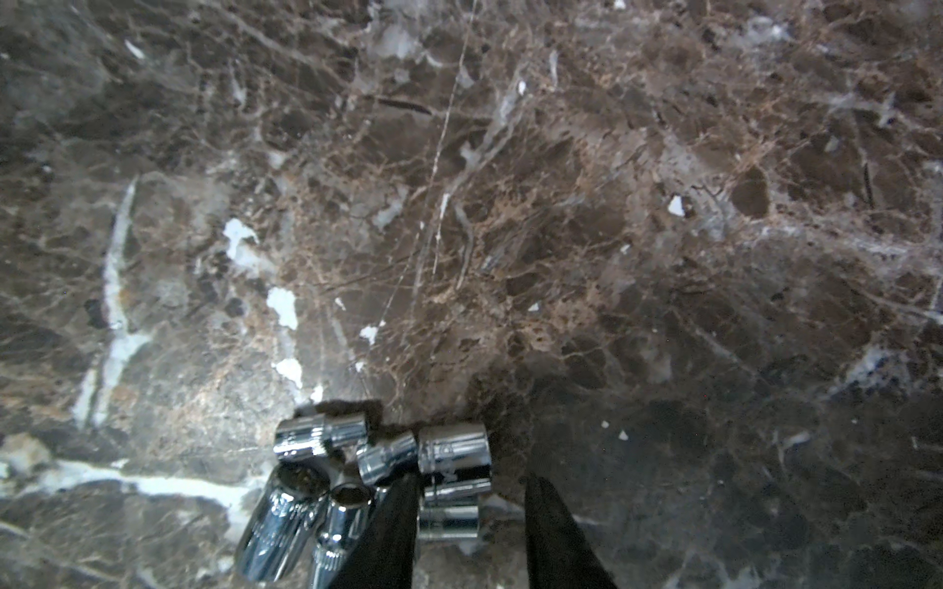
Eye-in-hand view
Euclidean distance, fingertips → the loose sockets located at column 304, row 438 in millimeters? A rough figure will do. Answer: Estimated at 50 mm.
